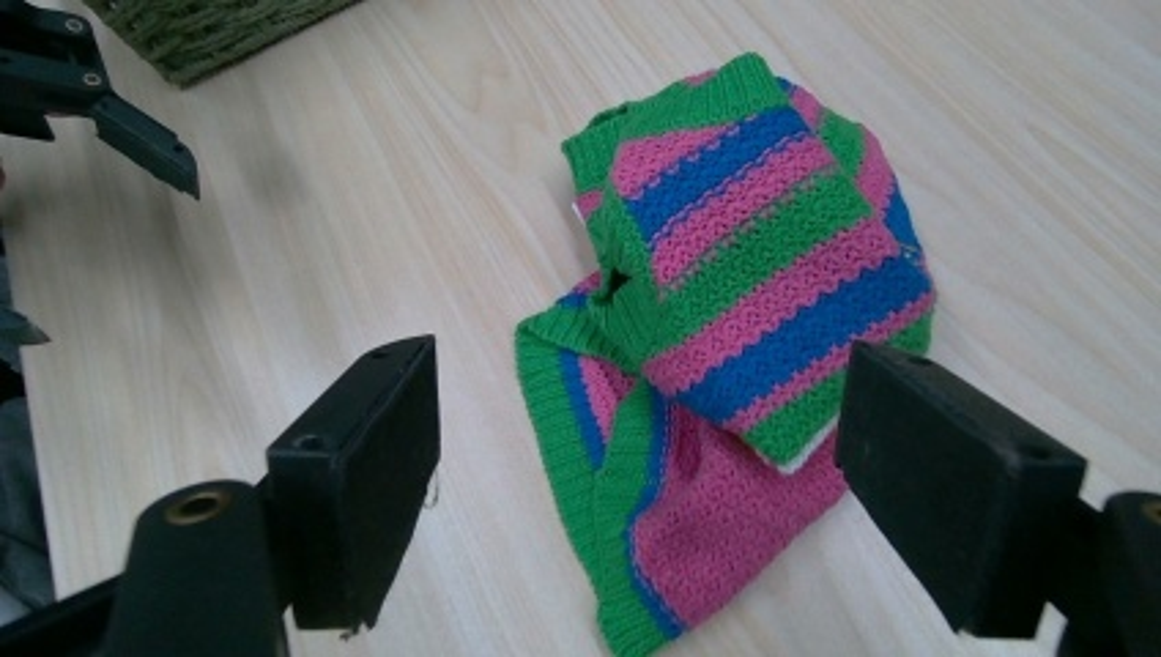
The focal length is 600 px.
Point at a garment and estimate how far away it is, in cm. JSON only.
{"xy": [743, 212], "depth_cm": 17.2}
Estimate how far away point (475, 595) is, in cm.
20.6
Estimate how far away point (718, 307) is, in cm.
17.4
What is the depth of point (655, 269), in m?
0.17
